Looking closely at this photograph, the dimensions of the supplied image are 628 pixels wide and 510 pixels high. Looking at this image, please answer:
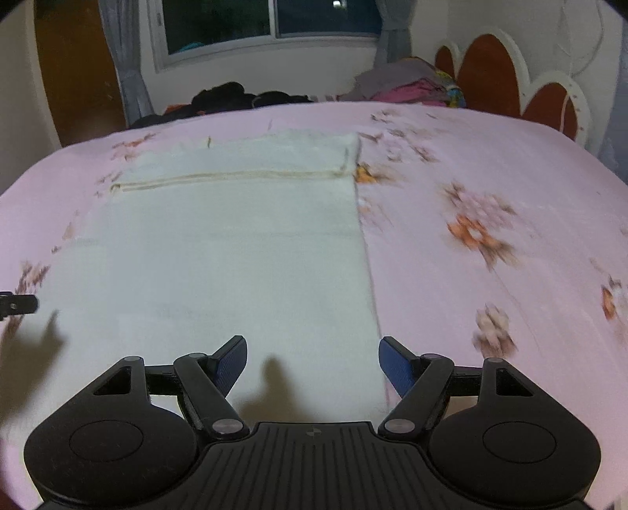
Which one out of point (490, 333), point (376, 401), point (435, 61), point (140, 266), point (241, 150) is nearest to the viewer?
point (376, 401)

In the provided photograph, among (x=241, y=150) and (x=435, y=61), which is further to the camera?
(x=435, y=61)

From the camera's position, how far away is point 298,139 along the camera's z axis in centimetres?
46.8

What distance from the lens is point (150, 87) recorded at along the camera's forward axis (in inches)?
65.05

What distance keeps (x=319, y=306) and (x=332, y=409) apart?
83 mm

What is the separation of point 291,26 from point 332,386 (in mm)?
2233

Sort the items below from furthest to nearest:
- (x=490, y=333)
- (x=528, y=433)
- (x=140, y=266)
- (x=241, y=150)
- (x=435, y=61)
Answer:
1. (x=435, y=61)
2. (x=241, y=150)
3. (x=140, y=266)
4. (x=490, y=333)
5. (x=528, y=433)

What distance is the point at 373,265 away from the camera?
25.6 cm

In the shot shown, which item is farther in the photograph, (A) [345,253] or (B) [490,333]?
(A) [345,253]

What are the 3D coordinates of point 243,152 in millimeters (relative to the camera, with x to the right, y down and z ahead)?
(-111, -195, 446)

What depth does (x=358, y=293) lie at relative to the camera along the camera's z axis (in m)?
0.234

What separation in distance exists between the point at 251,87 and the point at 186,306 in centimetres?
208.2

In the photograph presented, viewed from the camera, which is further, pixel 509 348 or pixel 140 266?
pixel 140 266

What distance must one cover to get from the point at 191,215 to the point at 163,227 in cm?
3.7

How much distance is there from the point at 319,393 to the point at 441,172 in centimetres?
35.7

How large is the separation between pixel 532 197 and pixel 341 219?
12.22 inches

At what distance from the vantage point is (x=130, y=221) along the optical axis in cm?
32.7

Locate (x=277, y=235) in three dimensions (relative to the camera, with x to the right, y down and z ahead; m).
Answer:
(-0.033, -0.035, 0.289)

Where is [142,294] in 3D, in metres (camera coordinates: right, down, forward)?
(-0.157, 0.022, 0.240)

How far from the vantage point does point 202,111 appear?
4.335ft

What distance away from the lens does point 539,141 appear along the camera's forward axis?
51.9 cm

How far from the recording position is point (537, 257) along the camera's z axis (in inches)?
9.93

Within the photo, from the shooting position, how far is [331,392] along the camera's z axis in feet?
0.583
